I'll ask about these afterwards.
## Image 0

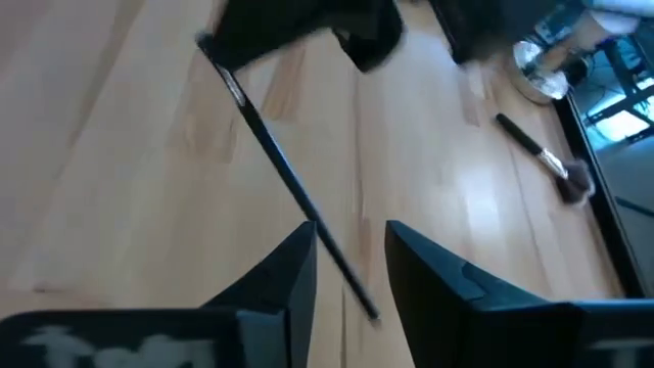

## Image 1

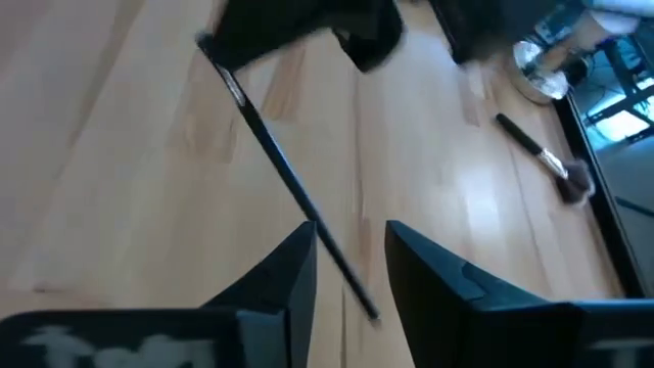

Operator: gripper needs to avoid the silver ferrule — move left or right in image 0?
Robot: Left.
